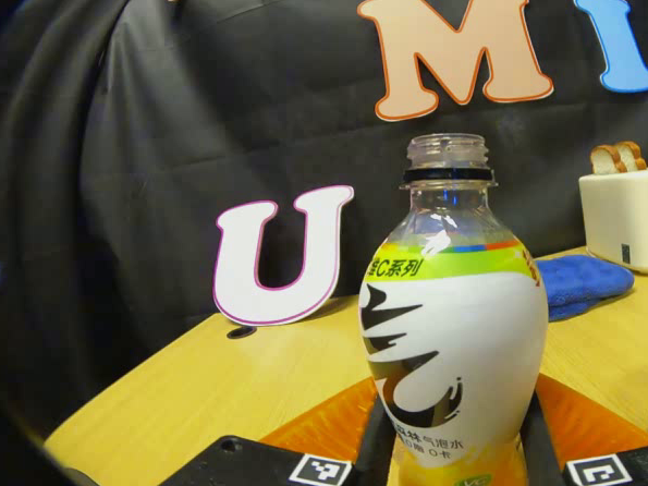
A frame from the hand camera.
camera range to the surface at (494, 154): 585 millimeters
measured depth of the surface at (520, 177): 581 millimeters
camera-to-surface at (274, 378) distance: 362 millimeters
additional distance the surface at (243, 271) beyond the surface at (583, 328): 360 millimeters
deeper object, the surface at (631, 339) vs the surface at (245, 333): the surface at (245, 333)
